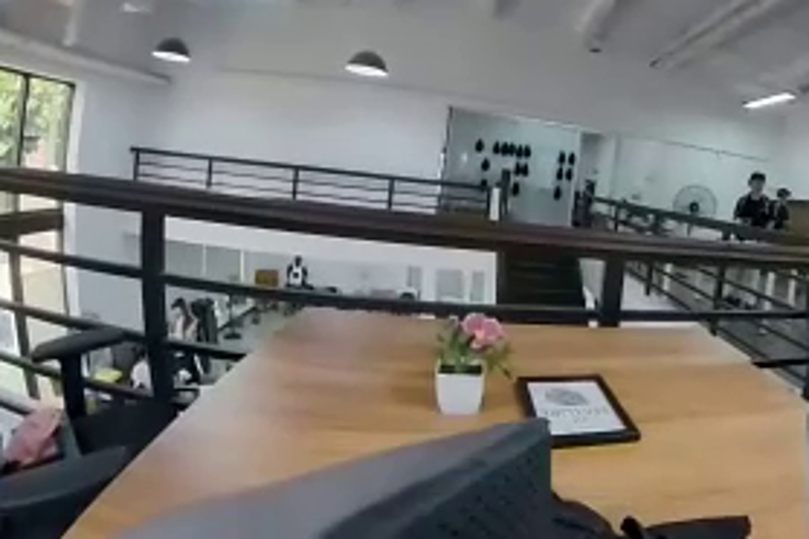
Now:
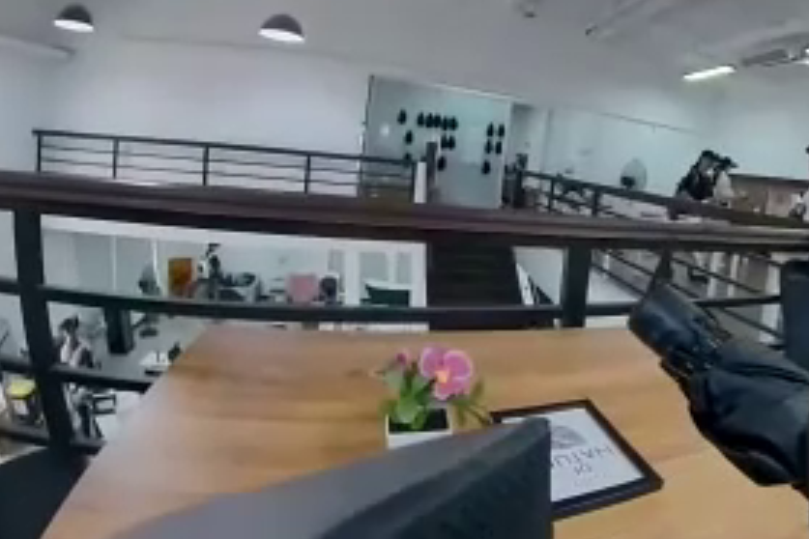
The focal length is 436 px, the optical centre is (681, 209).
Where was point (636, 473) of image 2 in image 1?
[621, 426]
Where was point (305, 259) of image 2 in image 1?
[386, 275]
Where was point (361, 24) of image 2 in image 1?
[440, 60]
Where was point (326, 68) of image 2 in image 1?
[407, 99]
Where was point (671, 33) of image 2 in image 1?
[731, 63]
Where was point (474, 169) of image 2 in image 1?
[546, 194]
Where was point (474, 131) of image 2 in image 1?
[546, 159]
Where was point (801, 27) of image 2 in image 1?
out of view
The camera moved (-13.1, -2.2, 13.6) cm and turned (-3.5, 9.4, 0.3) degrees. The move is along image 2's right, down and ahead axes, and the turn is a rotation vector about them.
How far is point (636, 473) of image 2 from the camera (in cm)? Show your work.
Same point in image 1: (621, 426)
Lens distortion: too large to triangulate
Depth ~ 46.3 cm
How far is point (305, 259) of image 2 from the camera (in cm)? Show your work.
Same point in image 1: (386, 275)
Lens distortion: too large to triangulate
Depth ~ 400.9 cm
